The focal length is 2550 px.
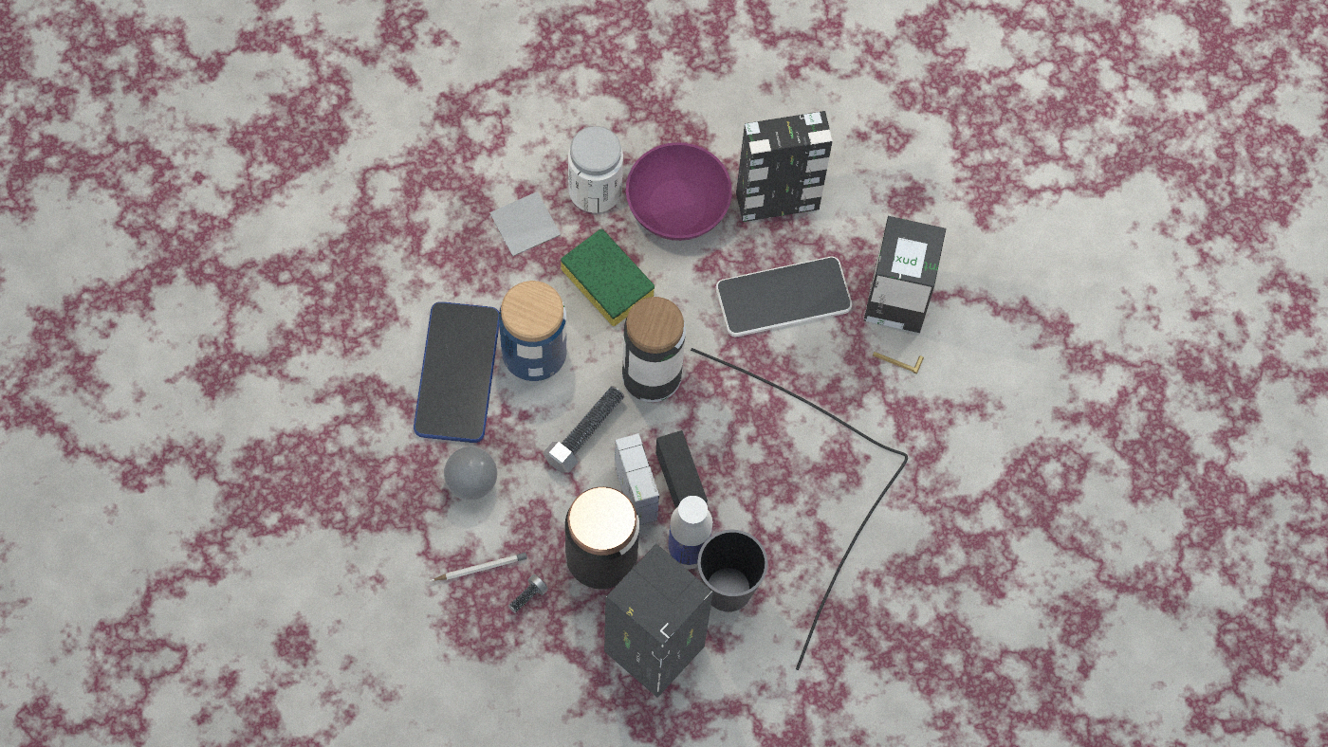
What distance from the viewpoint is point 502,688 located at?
104.11 inches

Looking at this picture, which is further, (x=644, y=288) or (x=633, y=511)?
(x=644, y=288)

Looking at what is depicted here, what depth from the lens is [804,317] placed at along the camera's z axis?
2804mm

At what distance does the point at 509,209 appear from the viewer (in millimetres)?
2849

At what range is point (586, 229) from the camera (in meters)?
2.85

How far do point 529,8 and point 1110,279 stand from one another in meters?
0.73

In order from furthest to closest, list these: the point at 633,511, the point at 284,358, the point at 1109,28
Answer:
the point at 1109,28 > the point at 284,358 > the point at 633,511

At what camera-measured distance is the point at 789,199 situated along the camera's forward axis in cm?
282.2

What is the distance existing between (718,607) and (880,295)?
38.0cm

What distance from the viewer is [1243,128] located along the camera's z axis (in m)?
2.92

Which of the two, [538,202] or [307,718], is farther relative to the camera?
[538,202]

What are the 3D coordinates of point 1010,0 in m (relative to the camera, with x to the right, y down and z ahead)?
(0.404, -0.435, 2.973)

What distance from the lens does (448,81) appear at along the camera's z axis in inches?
114.61

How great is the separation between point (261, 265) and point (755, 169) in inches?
21.99

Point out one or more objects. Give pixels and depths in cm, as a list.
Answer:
- phone (456,373): 276.7 cm
- ball (470,473): 267.4 cm

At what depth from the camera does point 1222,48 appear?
2956mm

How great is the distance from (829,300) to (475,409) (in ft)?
1.34

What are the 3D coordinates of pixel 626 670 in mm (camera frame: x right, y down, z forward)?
(-39, 310, 2654)
